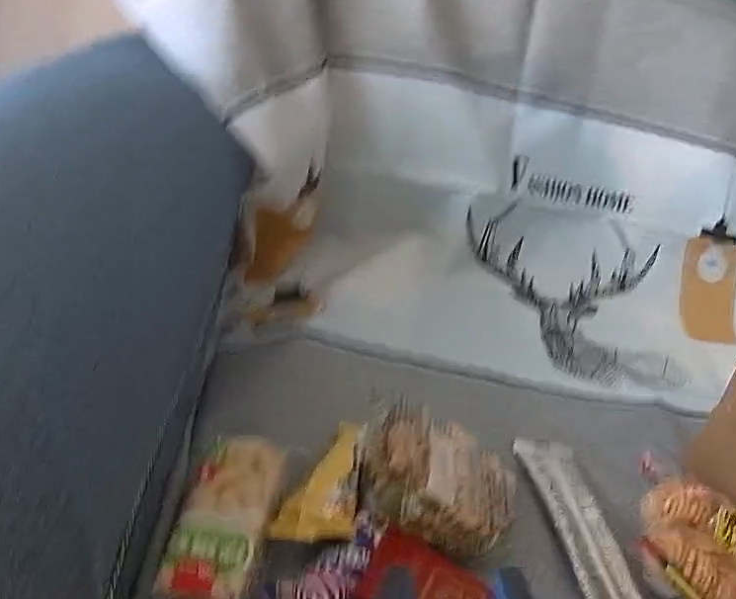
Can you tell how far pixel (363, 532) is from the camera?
32.8 centimeters.
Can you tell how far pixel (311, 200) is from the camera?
57.1 centimeters.
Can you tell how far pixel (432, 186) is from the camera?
61.5 centimeters.
